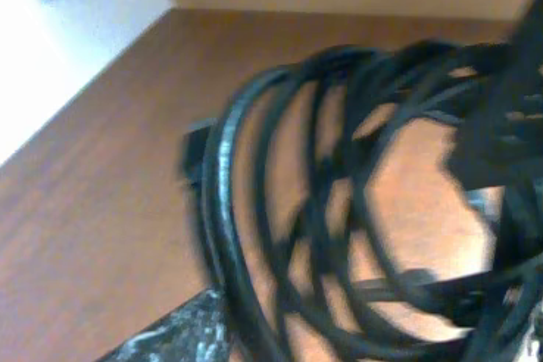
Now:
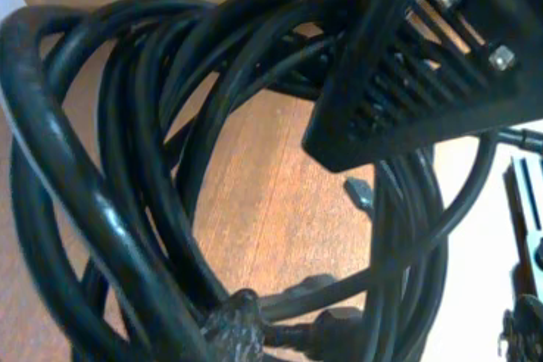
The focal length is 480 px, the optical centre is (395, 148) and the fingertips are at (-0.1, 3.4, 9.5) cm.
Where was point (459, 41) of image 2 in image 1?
out of view
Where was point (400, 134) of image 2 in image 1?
[528, 164]
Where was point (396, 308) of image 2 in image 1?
[502, 310]
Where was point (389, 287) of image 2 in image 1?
[496, 292]
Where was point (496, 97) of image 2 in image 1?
out of view
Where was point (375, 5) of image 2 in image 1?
[522, 58]
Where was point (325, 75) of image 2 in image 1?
[470, 109]
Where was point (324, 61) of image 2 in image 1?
[471, 98]
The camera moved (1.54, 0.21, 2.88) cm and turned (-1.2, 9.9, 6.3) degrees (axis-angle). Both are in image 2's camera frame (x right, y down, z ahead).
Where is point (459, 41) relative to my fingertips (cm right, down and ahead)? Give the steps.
In image 1: out of view, so can't triangulate
Depth ~ 11.4 cm
Right of the camera = (x - centre x) * depth / focal length = (459 - 395) * 11.4 / 480 = 1.5 cm
Down from the camera = (y - centre y) * depth / focal length = (41 - 148) * 11.4 / 480 = -2.5 cm
Offset = (right, down, depth) - fingertips = (1.5, -2.5, 11.4) - (-0.1, 3.4, 9.5) = (1.6, -5.9, 1.9) cm
Between the fingers? no
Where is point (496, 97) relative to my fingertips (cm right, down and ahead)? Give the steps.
In image 1: out of view, so can't triangulate
Depth ~ 11.9 cm
Right of the camera = (x - centre x) * depth / focal length = (496 - 395) * 11.9 / 480 = 2.5 cm
Down from the camera = (y - centre y) * depth / focal length = (97 - 148) * 11.9 / 480 = -1.3 cm
Offset = (right, down, depth) - fingertips = (2.5, -1.3, 11.9) - (-0.1, 3.4, 9.5) = (2.6, -4.7, 2.4) cm
Between the fingers? no
